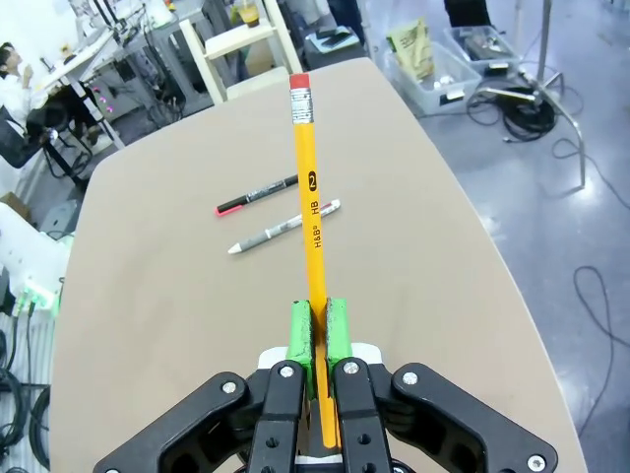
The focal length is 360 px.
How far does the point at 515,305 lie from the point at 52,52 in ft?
12.29

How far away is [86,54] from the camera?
1599 millimetres

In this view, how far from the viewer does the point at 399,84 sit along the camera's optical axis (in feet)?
6.58

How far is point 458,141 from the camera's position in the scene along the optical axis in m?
1.63

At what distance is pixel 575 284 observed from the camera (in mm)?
1100

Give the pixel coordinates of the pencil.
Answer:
[310,188]

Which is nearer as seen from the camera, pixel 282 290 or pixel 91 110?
pixel 282 290

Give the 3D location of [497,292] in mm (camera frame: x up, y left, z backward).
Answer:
(-47, -176, -313)

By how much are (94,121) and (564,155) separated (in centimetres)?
303.2

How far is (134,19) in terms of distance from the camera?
199.7 centimetres

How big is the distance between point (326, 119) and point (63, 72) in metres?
2.01

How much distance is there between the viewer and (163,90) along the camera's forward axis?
221.7cm

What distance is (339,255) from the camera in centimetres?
38.2

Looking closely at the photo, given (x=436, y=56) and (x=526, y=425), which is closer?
(x=526, y=425)

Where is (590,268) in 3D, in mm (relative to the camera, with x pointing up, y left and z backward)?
(-98, -1084, -1111)

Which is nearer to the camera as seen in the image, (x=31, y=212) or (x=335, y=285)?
(x=335, y=285)

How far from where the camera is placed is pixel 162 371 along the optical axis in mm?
354

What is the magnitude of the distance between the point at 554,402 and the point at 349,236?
0.891ft
